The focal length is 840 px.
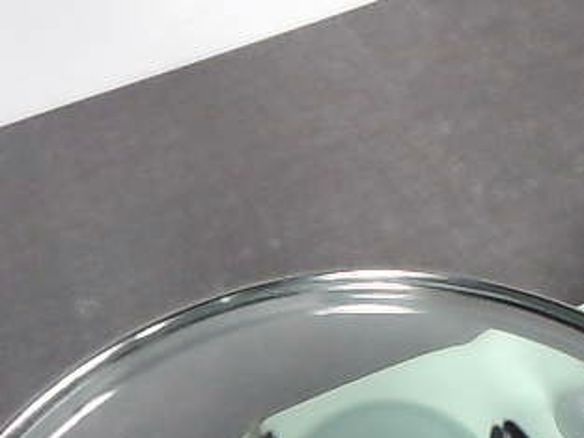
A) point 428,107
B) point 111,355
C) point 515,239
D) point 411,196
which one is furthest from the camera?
point 428,107

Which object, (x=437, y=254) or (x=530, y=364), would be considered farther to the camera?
(x=437, y=254)

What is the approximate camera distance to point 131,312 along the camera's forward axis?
521 mm

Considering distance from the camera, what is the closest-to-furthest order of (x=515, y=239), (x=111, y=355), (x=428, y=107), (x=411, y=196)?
(x=111, y=355), (x=515, y=239), (x=411, y=196), (x=428, y=107)

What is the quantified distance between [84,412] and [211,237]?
1.264 feet

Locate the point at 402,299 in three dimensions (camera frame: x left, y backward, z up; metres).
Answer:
(-0.025, -0.187, -0.018)

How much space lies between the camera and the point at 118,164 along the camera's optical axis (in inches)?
24.15

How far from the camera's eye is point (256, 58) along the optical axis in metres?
0.677

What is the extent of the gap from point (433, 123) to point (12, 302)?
0.301m

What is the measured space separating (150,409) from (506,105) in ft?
1.572

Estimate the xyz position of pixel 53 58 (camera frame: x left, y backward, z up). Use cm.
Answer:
(16.8, -63.5, 11.4)

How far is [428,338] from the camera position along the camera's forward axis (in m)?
0.184

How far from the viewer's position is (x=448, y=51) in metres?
0.650

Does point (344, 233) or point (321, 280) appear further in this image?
point (344, 233)

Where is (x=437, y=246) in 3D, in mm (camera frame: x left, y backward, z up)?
(-90, -521, -17)

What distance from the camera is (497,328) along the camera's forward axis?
0.597ft

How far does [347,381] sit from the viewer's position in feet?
0.594

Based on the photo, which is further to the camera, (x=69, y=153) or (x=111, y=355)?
(x=69, y=153)

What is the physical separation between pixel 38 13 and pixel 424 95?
0.272m

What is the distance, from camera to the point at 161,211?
1.888ft

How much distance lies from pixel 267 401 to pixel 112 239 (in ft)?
1.323

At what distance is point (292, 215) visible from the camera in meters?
0.558

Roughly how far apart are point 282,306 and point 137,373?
3.3cm
